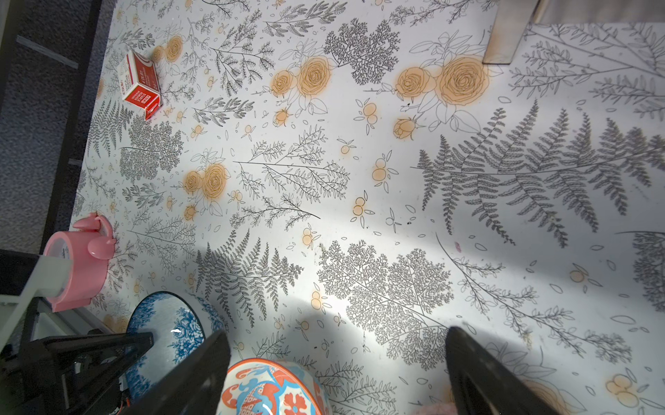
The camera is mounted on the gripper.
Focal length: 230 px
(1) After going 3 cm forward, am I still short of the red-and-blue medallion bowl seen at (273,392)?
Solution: Yes
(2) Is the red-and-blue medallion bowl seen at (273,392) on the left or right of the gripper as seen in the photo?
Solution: The red-and-blue medallion bowl seen at (273,392) lies to the gripper's left.
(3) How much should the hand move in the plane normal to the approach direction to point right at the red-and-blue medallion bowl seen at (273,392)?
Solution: In the gripper frame, pointing the fingers straight at the red-and-blue medallion bowl seen at (273,392) calls for a shift of 6.3 cm to the left and 16.7 cm down.
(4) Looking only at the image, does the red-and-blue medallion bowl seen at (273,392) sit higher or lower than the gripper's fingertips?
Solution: The red-and-blue medallion bowl seen at (273,392) is lower in the image.
